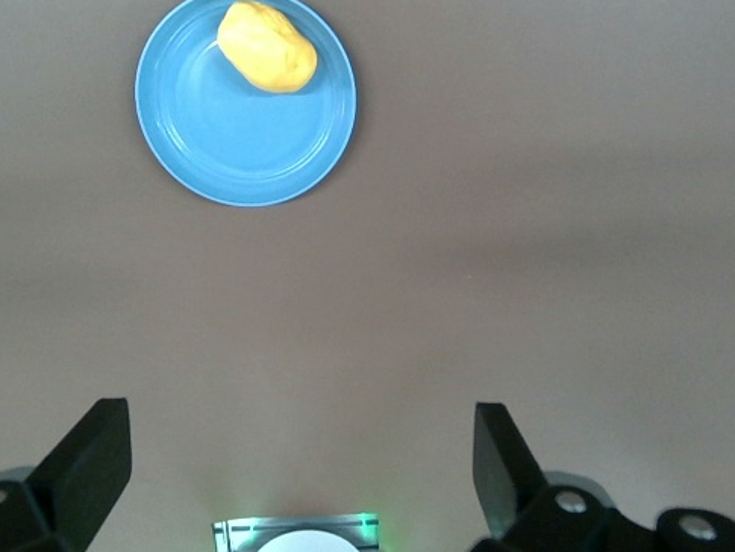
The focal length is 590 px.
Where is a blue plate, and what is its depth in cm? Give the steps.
Pixel: (246, 146)
Edges: (166, 17), (324, 175)
Size in pixels = sqrt((324 - 166)^2 + (175 - 17)^2) = 223 px
True size: about 20.0 cm
Depth = focal length * true size / size in pixels = 590 * 20.0 / 223 = 52.9 cm
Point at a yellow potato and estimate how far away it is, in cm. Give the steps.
Pixel: (259, 40)
Edges: (229, 10), (304, 85)
Size in pixels = sqrt((304 - 229)^2 + (85 - 10)^2) = 106 px
True size: about 8.8 cm
Depth = focal length * true size / size in pixels = 590 * 8.8 / 106 = 49.0 cm
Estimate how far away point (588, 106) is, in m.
0.56
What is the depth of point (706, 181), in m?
0.58
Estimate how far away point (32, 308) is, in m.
0.61
